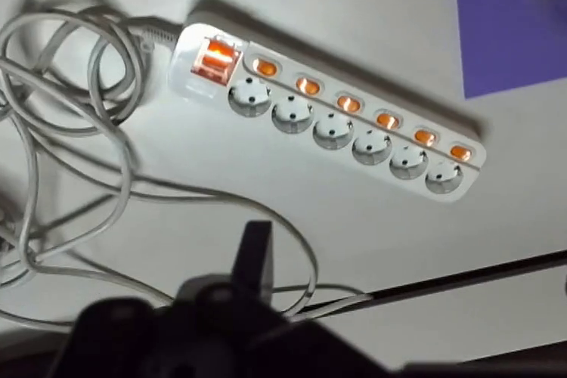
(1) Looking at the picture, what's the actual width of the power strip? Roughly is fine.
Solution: 8 centimeters
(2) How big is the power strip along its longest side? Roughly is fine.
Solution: 31 centimeters
